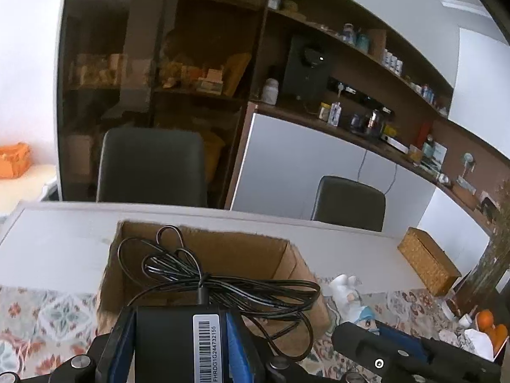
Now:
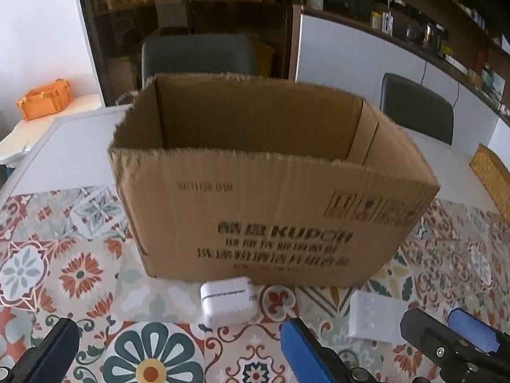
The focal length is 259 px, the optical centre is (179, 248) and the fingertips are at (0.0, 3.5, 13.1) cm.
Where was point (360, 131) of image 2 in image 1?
[281, 268]
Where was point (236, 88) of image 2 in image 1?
[187, 240]
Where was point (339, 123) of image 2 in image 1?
[264, 262]
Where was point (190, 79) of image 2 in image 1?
[149, 227]
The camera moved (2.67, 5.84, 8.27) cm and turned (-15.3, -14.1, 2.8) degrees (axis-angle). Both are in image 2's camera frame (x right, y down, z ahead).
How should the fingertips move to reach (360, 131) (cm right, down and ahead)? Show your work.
Match in image 1: (281, 268)
Lens distortion: too large to triangulate
Estimated depth ≈ 21.1 cm
Right of the camera ≈ 19.8 cm
Down from the camera ≈ -12.8 cm
From the fingertips = (right, down, depth) - fingertips = (19.8, -12.8, 21.1) - (0.0, 3.5, 13.1) = (19.8, -16.3, 8.0) cm
Is that point where the fingertips would close? no
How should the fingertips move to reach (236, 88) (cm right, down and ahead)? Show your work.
Match in image 1: (187, 240)
Lens distortion: too large to triangulate
Estimated depth ≈ 21.7 cm
Right of the camera ≈ 5.6 cm
Down from the camera ≈ -15.9 cm
From the fingertips = (right, down, depth) - fingertips = (5.6, -15.9, 21.7) - (0.0, 3.5, 13.1) = (5.6, -19.4, 8.6) cm
Is that point where the fingertips would close? no
